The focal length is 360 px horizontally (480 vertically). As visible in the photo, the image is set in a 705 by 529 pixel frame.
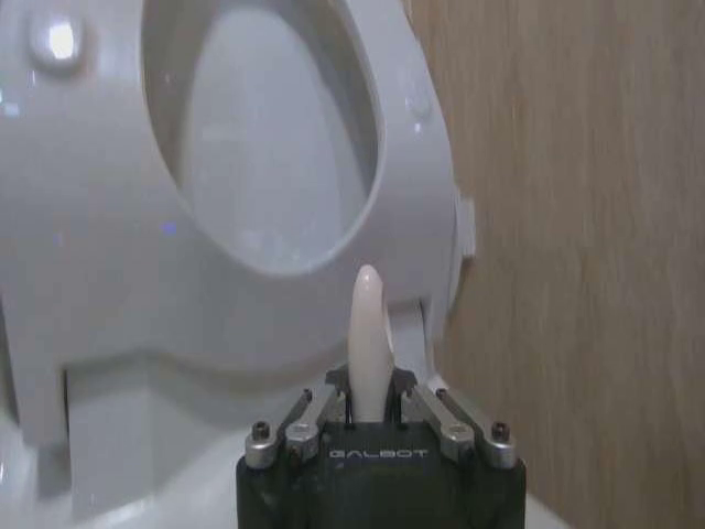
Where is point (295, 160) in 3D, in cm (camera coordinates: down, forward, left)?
(-8.9, 38.8, 6.2)

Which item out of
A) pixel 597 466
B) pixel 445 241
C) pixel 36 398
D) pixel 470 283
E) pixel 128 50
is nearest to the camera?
pixel 36 398

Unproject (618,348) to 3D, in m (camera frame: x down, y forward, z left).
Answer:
(0.087, 0.523, -0.394)

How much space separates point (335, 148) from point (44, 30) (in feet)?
0.82

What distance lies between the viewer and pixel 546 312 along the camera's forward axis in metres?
0.62

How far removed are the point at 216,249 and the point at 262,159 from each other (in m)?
0.13

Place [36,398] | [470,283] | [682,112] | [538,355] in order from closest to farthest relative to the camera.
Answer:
1. [36,398]
2. [682,112]
3. [538,355]
4. [470,283]

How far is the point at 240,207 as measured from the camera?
35.5 cm

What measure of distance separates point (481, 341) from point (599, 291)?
0.810 feet

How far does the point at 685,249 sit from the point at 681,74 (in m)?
0.17

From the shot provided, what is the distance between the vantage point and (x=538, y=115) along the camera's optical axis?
2.052 ft

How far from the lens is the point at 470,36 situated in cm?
75.5

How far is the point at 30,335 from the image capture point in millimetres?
209

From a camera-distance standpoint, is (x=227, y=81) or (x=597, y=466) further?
(x=597, y=466)

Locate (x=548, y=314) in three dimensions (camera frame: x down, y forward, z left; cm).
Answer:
(5.8, 61.9, -34.1)

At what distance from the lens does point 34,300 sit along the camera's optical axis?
0.21m

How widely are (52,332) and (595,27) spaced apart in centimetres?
71.0

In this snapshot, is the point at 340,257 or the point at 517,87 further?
the point at 517,87

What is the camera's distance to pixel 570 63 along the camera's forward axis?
0.57m

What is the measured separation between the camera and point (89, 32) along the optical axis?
23.6 cm

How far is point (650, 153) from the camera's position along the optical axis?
18.99 inches

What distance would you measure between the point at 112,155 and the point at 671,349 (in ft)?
2.10

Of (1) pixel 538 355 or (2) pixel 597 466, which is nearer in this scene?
(2) pixel 597 466
